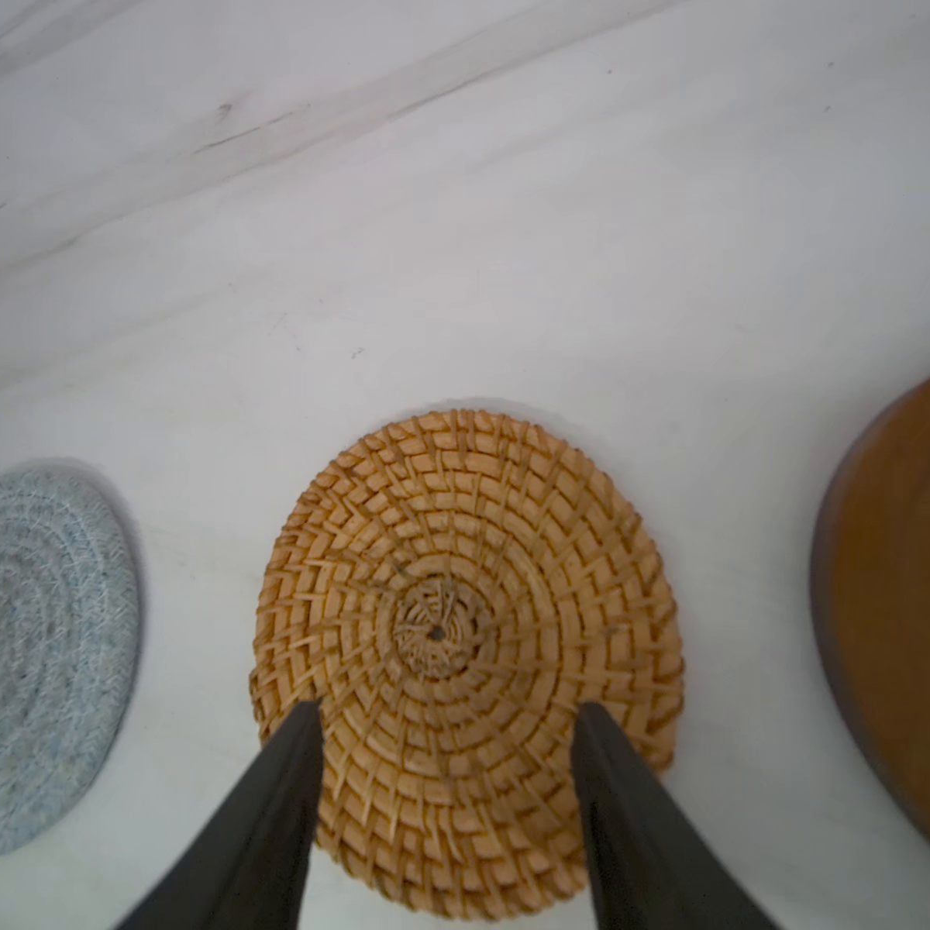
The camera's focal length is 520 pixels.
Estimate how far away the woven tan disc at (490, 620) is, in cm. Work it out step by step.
Actual span ≈ 10.4 cm
Edge pixels: (330, 853), (596, 468)
Span in pixels = √((596 - 330)² + (853 - 468)²) = 468 px
Depth = focal length · actual span / span in pixels = 520 · 10.4 / 468 = 11.6 cm
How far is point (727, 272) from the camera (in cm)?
13.2
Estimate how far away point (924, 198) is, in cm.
12.3
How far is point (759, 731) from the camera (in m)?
0.11
